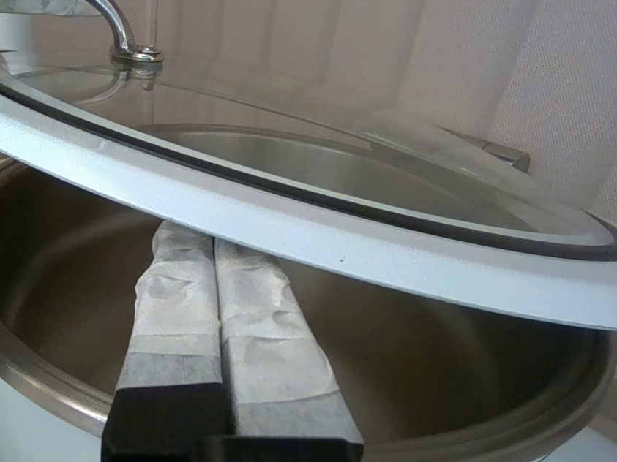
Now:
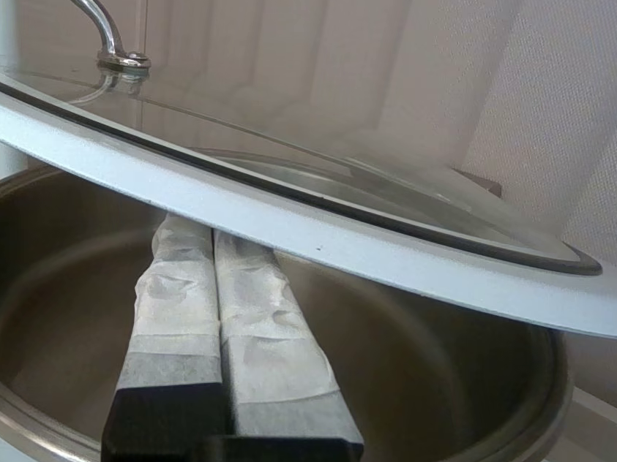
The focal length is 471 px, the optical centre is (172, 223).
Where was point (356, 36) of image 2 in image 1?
[376, 6]
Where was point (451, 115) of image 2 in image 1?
[475, 84]
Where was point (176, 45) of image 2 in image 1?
[187, 22]
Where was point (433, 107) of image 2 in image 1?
[457, 76]
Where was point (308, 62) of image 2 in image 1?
[325, 34]
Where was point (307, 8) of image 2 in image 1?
out of view
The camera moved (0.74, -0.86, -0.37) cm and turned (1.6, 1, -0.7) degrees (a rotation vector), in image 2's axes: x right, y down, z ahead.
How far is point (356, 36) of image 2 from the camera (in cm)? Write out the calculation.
In image 1: (376, 6)
Lens distortion: small
With the camera's turn undone = (376, 6) rotated by (-1.6, -1, 0.7) degrees = (366, 26)
Parallax in x = 366 - 356 = 10 px
Pixels from centre = 366 - 172 = 194 px
Depth = (focal length * move right - pixels from centre * move ahead) / parallax = (471 * 0.74 - 194 * (-0.37)) / 10 = (348.54 - (-71.78)) / 10 = 420.32 / 10 = 42.0 cm
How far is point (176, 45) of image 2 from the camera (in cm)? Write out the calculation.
In image 1: (187, 22)
Lens distortion: small
With the camera's turn undone = (187, 22) rotated by (-1.6, -1, 0.7) degrees = (181, 38)
Parallax in y = 38 - 45 = -7 px, too small to triangulate
Depth ≈ 62.0 cm
